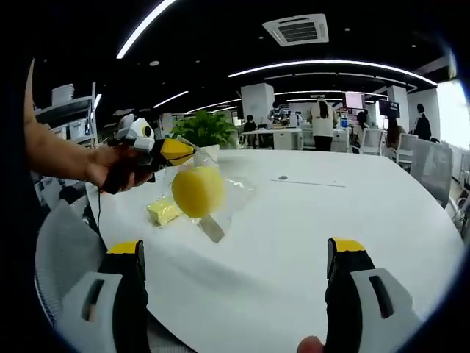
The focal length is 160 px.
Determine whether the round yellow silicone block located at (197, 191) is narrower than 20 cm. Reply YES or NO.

YES.

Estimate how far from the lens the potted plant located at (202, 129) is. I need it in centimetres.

Roughly 72.9 cm.

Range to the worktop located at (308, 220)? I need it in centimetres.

Roughly 32.7 cm.

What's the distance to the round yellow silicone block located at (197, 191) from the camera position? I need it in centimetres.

Roughly 19.3 cm.

